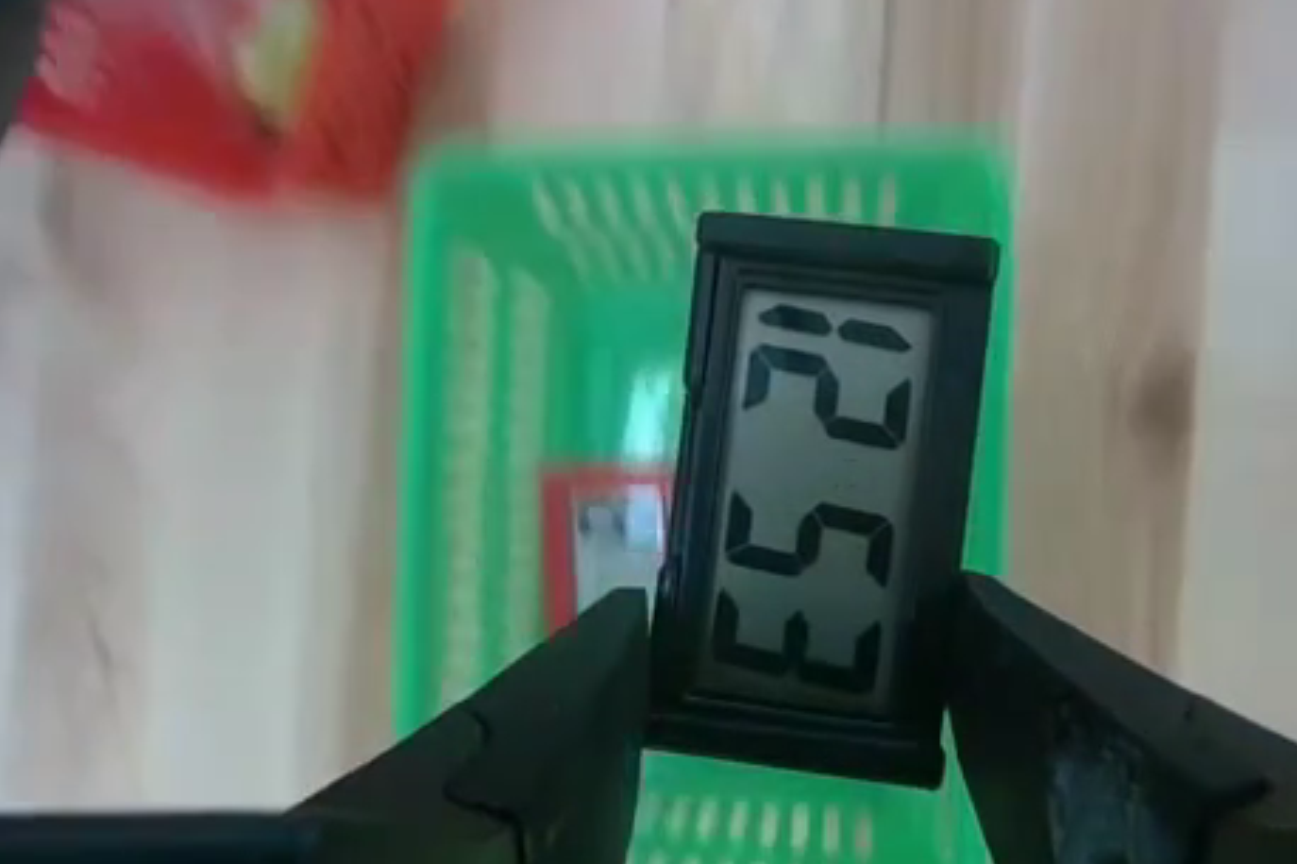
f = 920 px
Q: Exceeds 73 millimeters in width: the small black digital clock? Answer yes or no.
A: No
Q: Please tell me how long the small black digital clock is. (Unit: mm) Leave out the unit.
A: 64
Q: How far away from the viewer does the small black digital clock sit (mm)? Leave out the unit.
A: 107
